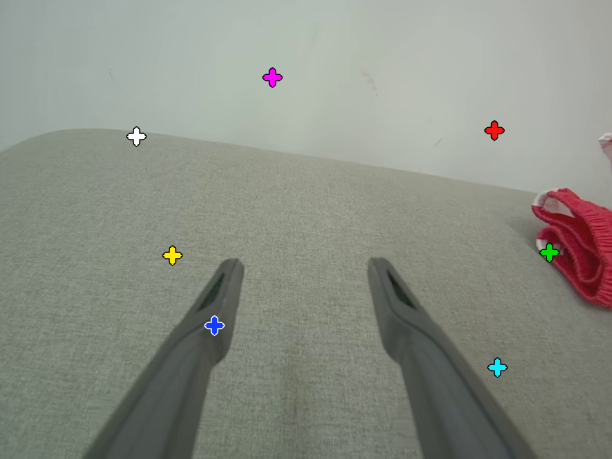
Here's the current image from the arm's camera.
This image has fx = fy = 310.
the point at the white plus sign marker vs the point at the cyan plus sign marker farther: point at the white plus sign marker
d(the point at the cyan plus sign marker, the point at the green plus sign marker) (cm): 15.8
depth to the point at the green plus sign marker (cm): 28.3
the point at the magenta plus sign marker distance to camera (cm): 53.0
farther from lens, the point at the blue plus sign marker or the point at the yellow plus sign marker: point at the yellow plus sign marker
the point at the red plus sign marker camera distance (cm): 60.0
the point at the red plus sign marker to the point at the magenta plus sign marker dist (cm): 42.4
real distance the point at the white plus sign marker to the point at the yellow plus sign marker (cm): 24.7
